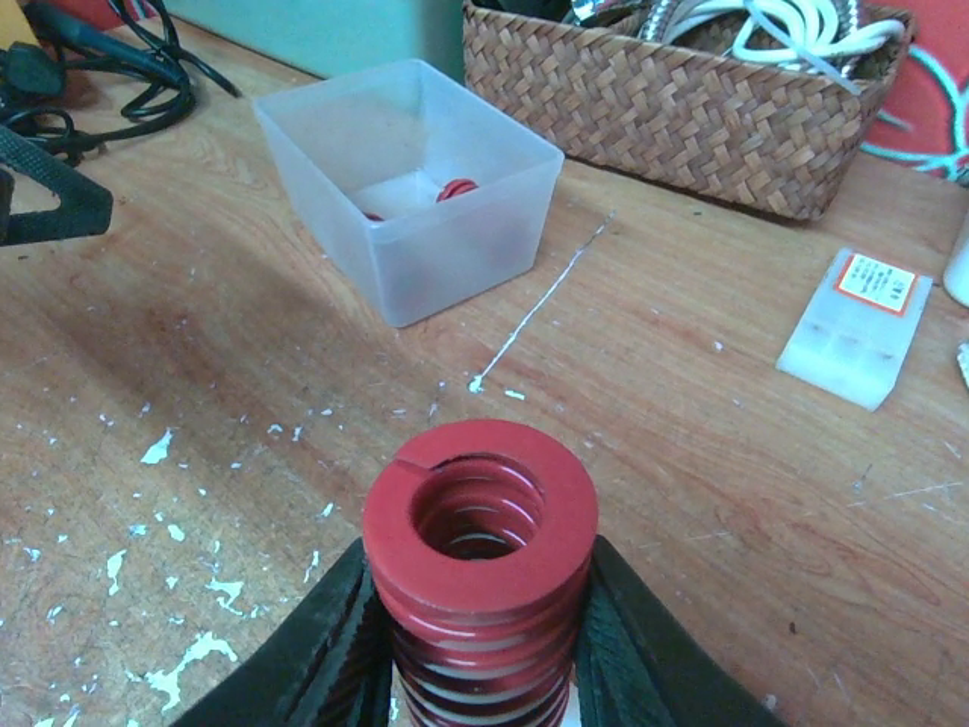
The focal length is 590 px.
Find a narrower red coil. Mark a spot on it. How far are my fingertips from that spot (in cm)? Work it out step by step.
Where the fingertips would meet: at (485, 563), depth ≈ 9.6 cm
Narrower red coil: at (482, 511), depth ≈ 8.6 cm
Forward = object depth − fingertip depth = 8.6 − 9.6 = -1.0 cm
Right of the fingertips ≈ -0.1 cm
Down from the fingertips ≈ -1.1 cm
Total distance = √(forward² + right² + down²) = √((-1.0)² + (-0.1)² + (-1.1)²) = 1.5 cm
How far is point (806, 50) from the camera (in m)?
0.32
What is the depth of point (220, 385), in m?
0.28
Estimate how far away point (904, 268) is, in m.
0.34
